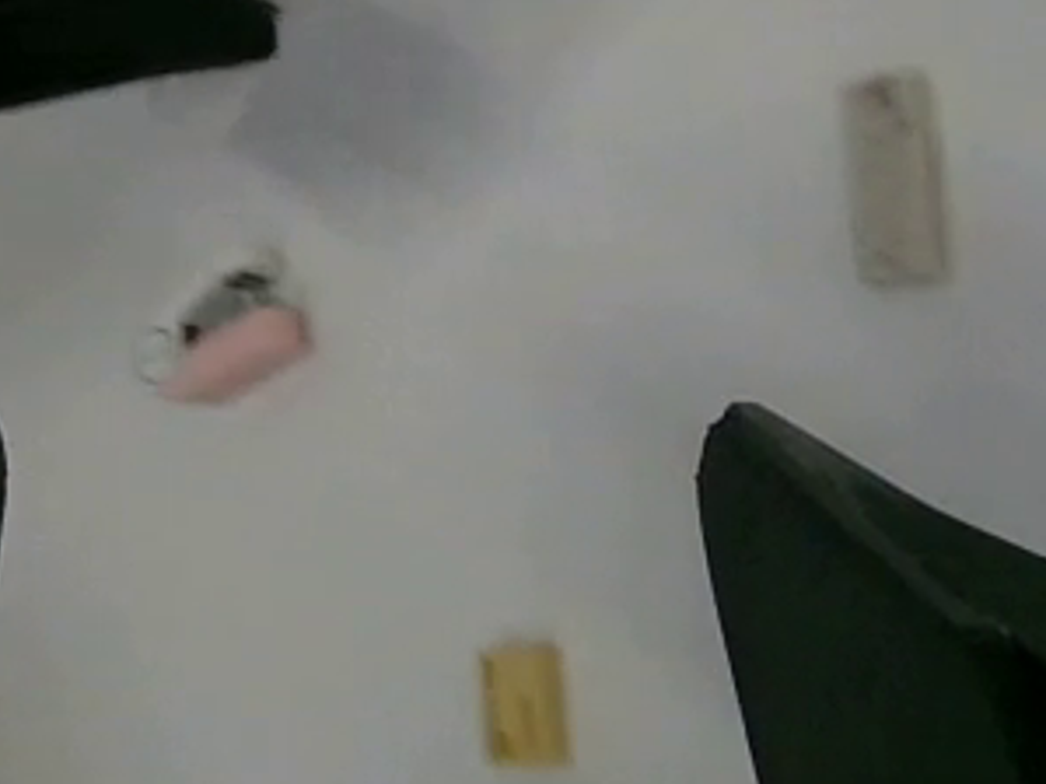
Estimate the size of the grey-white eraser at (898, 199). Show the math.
Actual size ≈ 5.5 cm
Edges: (888, 75), (905, 285)
Size in pixels = √((905 - 888)² + (285 - 75)²) = 211 px
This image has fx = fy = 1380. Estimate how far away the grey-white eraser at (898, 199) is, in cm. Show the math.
Depth = focal length · actual size / size in pixels = 1380 · 5.5 / 211 = 36.0 cm
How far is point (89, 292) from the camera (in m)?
0.576
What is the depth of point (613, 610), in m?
0.388
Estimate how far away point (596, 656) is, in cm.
38.8
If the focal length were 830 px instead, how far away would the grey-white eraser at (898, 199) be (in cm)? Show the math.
Depth = focal length · actual size / size in pixels = 830 · 5.5 / 211 = 21.6 cm
